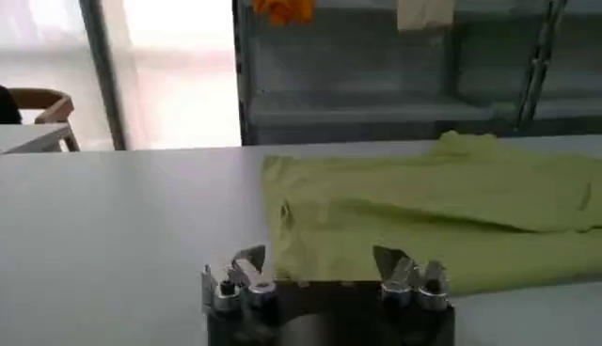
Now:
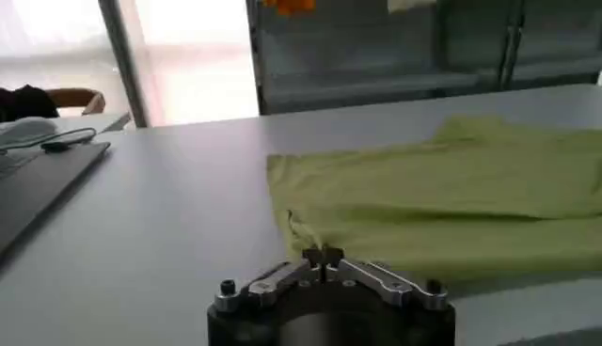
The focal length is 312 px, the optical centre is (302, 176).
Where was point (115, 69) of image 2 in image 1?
[92, 72]
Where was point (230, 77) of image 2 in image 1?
[219, 91]
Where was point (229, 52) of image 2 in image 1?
[218, 61]
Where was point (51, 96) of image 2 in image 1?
[13, 95]
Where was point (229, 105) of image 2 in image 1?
[217, 121]
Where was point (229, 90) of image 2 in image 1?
[216, 105]
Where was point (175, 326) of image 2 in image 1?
out of view
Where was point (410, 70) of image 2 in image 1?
[417, 98]
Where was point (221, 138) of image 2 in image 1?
[152, 179]
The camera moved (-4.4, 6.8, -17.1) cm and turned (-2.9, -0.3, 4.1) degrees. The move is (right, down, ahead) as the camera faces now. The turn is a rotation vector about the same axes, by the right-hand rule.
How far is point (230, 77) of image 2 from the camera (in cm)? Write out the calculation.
Same point in image 1: (219, 91)
Lens distortion: small
Without the rotation = (219, 91) rotated by (2.9, 0.3, -4.1) degrees = (213, 80)
Shift in x = 213 - 230 = -17 px
Pixels from centre = 213 - 302 = -89 px
Depth = (focal length · move right - pixels from centre · move ahead) / shift = (312 · (-4.4) - (-89) · (-17.1)) / (-17) = (-1372.8 - 1521.9) / (-17) = -2894.7 / (-17) = 170.3 cm
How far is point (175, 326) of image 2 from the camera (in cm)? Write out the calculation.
Same point in image 1: out of view, so can't triangulate
Estimated depth ≈ 21.3 cm
